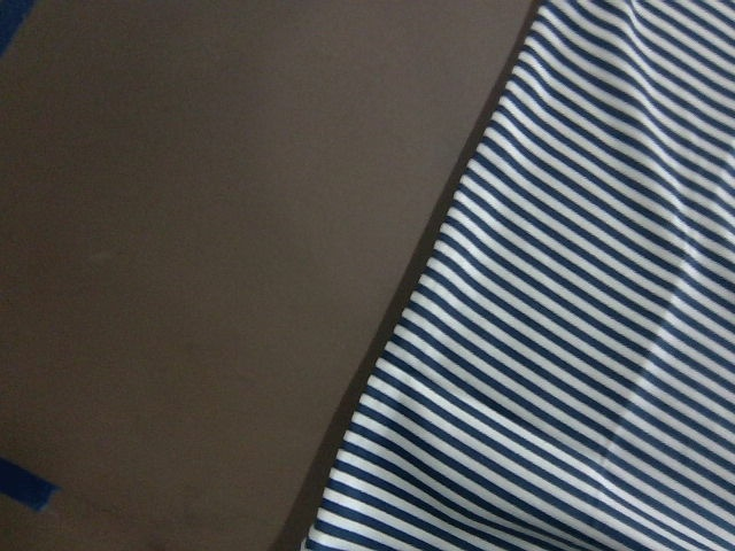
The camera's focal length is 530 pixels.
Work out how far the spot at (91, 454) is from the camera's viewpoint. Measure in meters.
0.175 meters, roughly.
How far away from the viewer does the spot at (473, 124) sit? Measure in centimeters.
The depth is 18.8 centimeters.
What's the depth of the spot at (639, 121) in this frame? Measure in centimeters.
Maybe 19.2 centimeters.
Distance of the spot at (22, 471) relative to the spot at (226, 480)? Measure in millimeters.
My estimate is 66 millimeters.
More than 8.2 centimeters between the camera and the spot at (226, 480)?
Yes
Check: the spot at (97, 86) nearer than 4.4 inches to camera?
No
